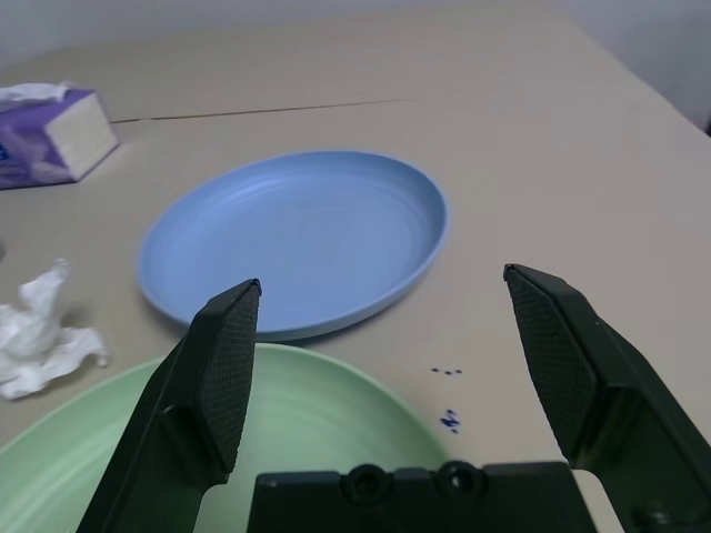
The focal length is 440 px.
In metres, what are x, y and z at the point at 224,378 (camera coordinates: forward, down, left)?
(0.095, 0.025, 0.027)

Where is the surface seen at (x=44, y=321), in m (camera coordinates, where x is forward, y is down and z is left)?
(0.218, 0.028, 0.154)

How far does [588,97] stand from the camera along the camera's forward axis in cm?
46.2

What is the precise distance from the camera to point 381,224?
0.984 feet

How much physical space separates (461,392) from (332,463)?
66 mm

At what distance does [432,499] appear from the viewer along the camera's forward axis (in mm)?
60

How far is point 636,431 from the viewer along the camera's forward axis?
0.247 ft

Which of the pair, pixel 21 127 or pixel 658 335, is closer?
pixel 658 335

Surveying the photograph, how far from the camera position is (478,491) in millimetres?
61

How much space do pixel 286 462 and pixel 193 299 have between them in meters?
0.122

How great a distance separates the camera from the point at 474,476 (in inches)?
2.43

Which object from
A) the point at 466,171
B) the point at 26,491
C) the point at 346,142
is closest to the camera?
the point at 26,491

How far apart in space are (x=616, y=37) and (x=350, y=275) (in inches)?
36.70

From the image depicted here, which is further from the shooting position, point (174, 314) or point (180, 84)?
point (180, 84)

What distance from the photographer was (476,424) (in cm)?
18.3

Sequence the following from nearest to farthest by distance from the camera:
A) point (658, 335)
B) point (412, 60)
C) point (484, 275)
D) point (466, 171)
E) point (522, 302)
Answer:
point (522, 302), point (658, 335), point (484, 275), point (466, 171), point (412, 60)

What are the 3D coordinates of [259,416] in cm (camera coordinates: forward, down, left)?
(19.5, 6.8, 4.0)

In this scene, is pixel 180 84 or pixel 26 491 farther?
pixel 180 84

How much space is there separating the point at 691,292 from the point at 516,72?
404 mm

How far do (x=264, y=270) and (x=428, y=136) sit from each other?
0.785 ft

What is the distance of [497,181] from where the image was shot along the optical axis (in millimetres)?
344

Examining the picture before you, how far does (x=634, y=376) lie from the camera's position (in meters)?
0.077

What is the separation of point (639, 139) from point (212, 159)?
39.9 cm
